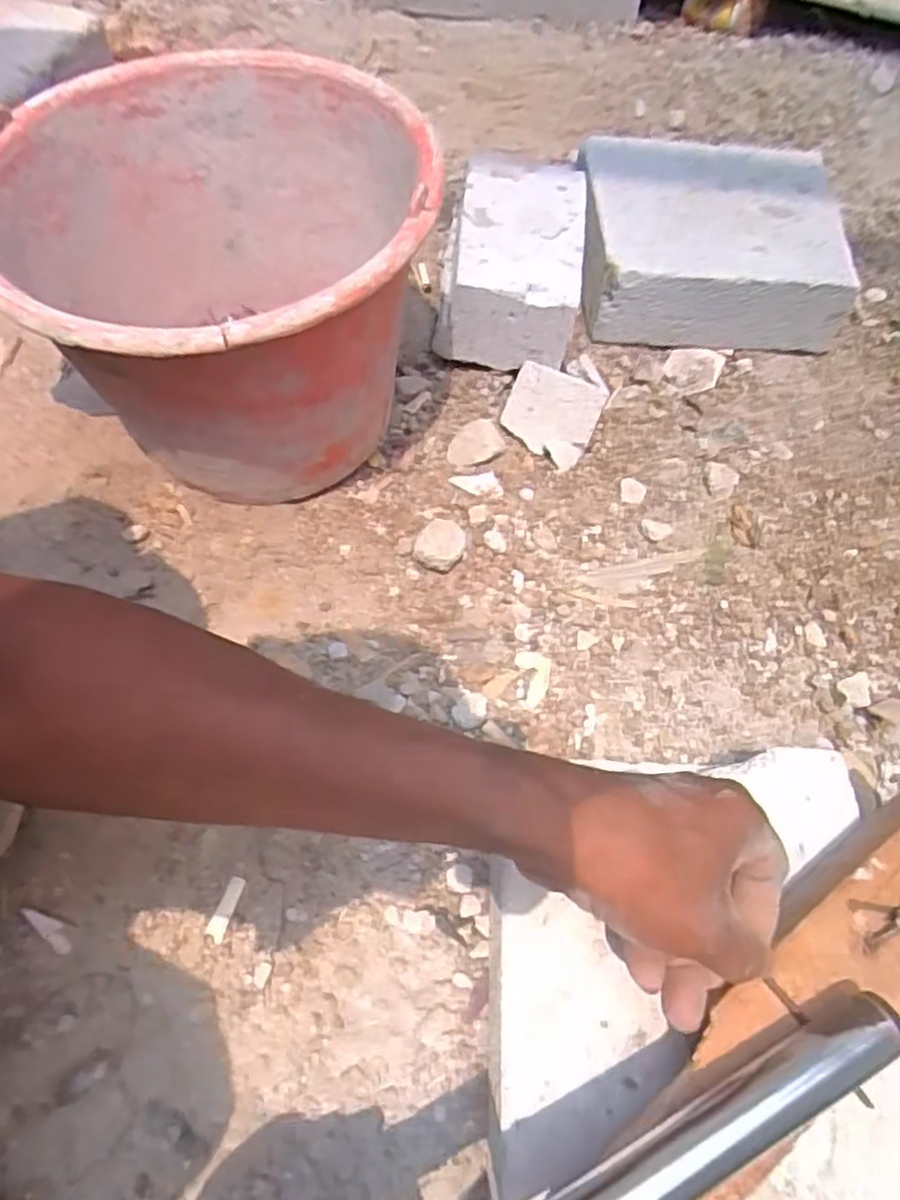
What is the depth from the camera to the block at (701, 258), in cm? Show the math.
Opposite edges: (583, 272), (857, 272)
True size parallel to the image plane ~ 25.6 cm
Size in pixels = 857 - 583 = 274 px
Focal length ~ 740 px
Depth = focal length * true size / size in pixels = 740 * 25.6 / 274 = 69.1 cm
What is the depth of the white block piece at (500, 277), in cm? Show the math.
Opposite edges: (503, 158), (503, 371)
True size parallel to the image plane ~ 18.7 cm
Size in pixels = 371 - 158 = 213 px
Depth = focal length * true size / size in pixels = 740 * 18.7 / 213 = 65.0 cm
